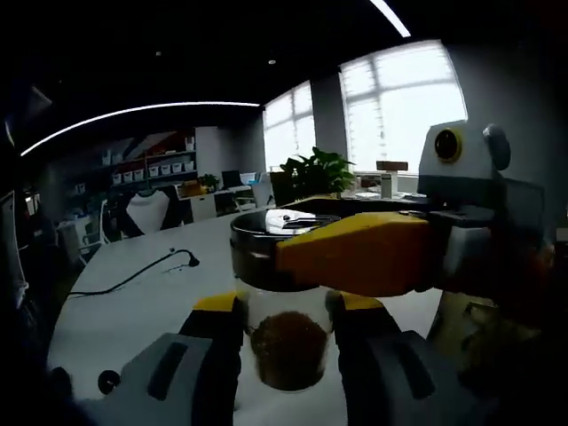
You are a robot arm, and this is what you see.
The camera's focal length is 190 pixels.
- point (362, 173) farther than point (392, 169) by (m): 0.88
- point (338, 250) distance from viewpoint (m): 0.05
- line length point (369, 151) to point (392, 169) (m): 0.92
